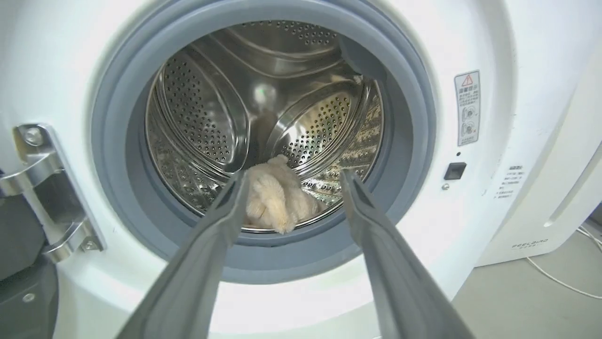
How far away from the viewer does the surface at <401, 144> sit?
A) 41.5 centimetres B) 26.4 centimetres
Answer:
B
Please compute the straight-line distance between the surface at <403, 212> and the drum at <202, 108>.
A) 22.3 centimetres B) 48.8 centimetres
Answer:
B
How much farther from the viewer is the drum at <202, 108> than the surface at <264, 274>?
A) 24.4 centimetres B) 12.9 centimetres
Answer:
A
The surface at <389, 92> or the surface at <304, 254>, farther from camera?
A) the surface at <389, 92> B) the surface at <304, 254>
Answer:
B
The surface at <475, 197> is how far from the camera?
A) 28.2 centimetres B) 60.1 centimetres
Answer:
A
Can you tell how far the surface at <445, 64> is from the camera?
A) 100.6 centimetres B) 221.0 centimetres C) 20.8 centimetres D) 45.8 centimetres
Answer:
C
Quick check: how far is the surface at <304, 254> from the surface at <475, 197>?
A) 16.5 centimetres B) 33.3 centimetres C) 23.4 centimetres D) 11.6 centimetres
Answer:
C
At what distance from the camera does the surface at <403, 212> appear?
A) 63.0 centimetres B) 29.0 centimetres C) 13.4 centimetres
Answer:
B
